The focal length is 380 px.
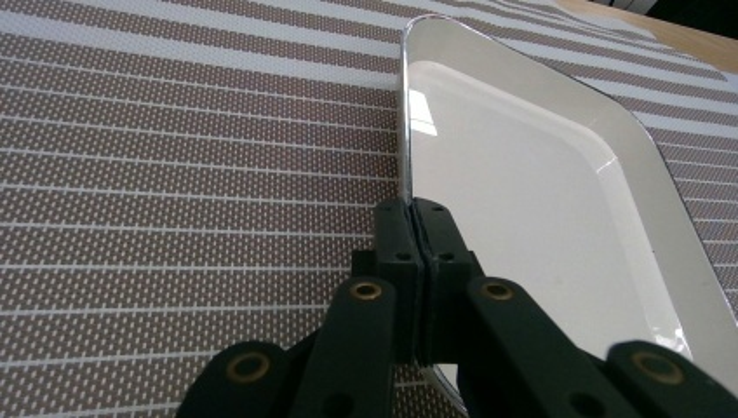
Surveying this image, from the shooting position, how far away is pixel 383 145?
6.40 inches

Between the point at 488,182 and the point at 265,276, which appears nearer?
the point at 265,276

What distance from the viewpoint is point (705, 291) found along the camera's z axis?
0.155m

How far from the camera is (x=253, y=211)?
0.132 metres

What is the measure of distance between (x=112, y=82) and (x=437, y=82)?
0.140m

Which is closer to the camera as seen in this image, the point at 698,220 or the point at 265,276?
the point at 265,276

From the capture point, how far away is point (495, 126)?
0.613 ft

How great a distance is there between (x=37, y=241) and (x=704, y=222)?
0.956 feet

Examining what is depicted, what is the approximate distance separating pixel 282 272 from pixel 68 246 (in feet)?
0.206

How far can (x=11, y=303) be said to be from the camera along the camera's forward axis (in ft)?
0.331

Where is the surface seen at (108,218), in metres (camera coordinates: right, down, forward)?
(-0.082, 0.003, 0.118)

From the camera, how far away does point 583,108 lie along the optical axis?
20.3cm

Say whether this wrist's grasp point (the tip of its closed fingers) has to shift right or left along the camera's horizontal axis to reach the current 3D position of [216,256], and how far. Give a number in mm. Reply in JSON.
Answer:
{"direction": "left", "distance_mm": 59}

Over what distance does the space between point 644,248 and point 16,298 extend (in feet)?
0.777

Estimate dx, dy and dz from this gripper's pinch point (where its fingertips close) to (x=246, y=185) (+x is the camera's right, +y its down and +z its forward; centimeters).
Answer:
(-5.4, -1.6, 2.2)

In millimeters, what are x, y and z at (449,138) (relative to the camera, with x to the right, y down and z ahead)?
(37, -32, 174)

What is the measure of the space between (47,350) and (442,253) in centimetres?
10.5

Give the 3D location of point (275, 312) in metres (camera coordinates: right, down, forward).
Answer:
(-0.030, 0.033, 0.118)

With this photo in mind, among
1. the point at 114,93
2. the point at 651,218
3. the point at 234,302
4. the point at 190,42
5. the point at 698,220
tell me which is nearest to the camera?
the point at 234,302

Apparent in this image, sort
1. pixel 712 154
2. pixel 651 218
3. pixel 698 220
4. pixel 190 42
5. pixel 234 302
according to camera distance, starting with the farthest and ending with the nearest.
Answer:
pixel 712 154, pixel 698 220, pixel 651 218, pixel 190 42, pixel 234 302

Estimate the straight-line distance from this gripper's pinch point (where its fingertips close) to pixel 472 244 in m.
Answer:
0.042

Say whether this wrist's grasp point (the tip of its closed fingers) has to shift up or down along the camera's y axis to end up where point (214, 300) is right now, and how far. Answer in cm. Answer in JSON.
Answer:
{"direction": "down", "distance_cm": 2.1}

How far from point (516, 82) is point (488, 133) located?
0.127ft

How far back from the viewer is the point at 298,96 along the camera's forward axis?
0.531 feet

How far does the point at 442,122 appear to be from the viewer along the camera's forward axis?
17.7 centimetres

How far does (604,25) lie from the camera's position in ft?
1.058

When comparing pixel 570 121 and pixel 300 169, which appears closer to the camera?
pixel 300 169
